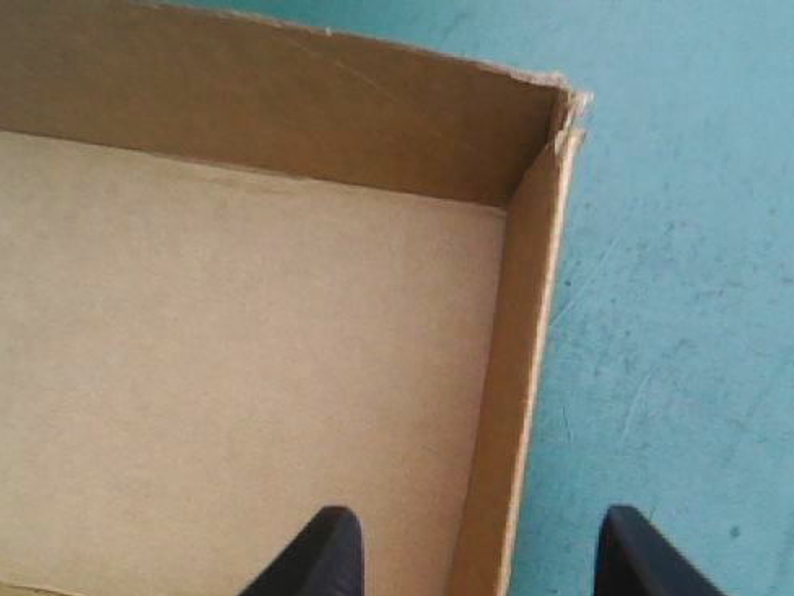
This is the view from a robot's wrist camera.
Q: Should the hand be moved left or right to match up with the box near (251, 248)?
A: left
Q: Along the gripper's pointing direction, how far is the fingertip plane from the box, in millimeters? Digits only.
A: 187
